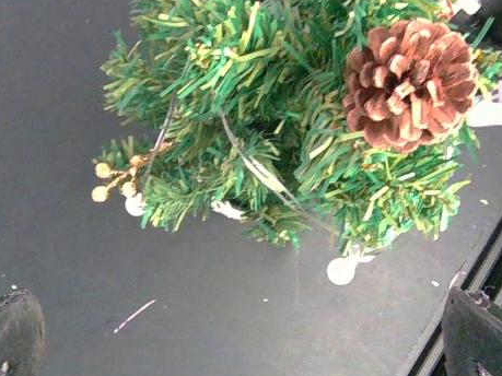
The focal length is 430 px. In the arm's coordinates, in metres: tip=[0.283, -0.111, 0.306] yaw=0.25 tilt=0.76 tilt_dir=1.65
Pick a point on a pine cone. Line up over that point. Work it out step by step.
Pine cone: pixel (412, 81)
Spot straight below the gripper: (195, 305)
Offset right in the picture ≈ 0.053 m
Offset up in the picture ≈ 0.067 m
Picture right, in the arm's axes = (cos(yaw), sin(yaw)) = (cos(0.25), sin(0.25)) = (0.969, 0.247)
Picture up, in the arm's axes = (-sin(yaw), cos(yaw)) = (-0.247, 0.969)
Move = offset right × picture right + offset up × picture up = 0.053 × (0.969, 0.247) + 0.067 × (-0.247, 0.969) = (0.035, 0.078) m
Goal = tip + move = (0.283, -0.111) + (0.035, 0.078) = (0.318, -0.033) m
Distance to move = √(0.035² + 0.078²) = 0.085 m
Already lined up (within 0.02 m)? 0.085 ≥ 0.02, so no
